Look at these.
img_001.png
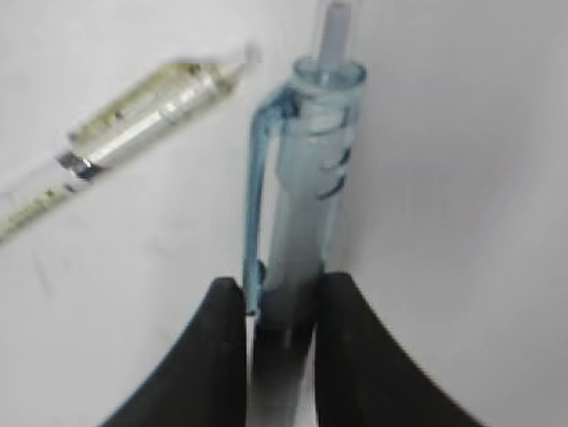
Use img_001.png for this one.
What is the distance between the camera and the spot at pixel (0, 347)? 21.5 cm
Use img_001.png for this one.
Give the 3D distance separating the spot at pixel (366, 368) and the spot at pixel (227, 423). 1.9 cm
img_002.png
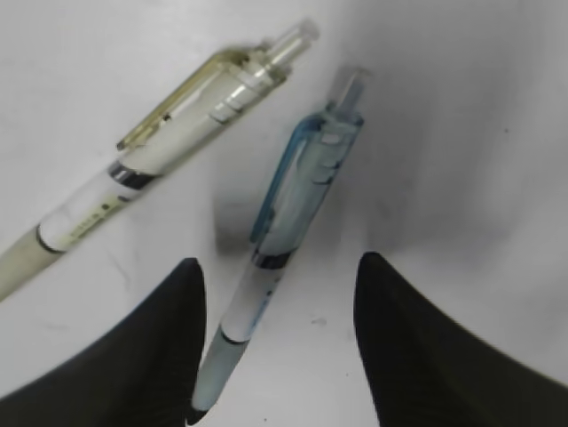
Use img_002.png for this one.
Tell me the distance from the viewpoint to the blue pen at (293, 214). 12.3 cm
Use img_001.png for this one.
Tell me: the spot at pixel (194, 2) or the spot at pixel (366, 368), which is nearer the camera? the spot at pixel (366, 368)
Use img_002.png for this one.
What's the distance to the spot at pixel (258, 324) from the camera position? 15.1 cm
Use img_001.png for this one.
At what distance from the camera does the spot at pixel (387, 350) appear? 9.2 cm
